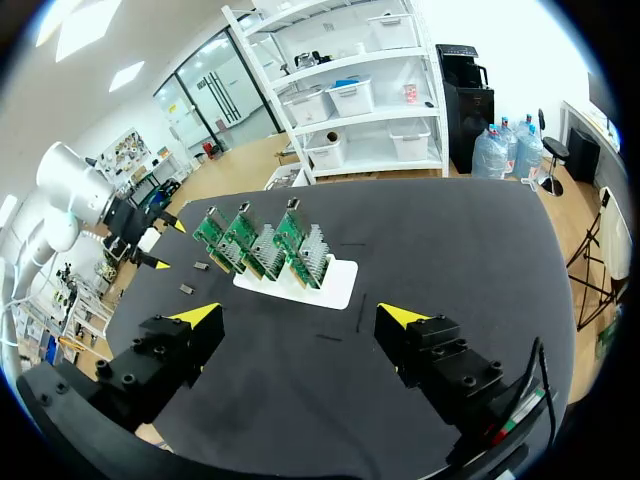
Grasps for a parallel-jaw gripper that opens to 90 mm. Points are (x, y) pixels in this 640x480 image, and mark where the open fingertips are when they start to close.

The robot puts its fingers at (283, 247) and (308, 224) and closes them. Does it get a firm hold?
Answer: No

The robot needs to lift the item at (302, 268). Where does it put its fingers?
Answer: [[264, 252], [323, 216]]

